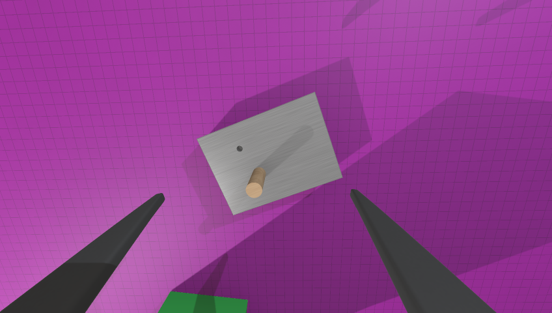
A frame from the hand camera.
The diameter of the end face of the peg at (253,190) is 0.010 m.
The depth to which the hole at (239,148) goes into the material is 0.008 m.
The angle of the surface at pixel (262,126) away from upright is 90 deg.
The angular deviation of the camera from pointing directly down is 14 deg.
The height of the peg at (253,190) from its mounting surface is 0.032 m.
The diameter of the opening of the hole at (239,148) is 0.005 m.
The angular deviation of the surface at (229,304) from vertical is 0 deg.
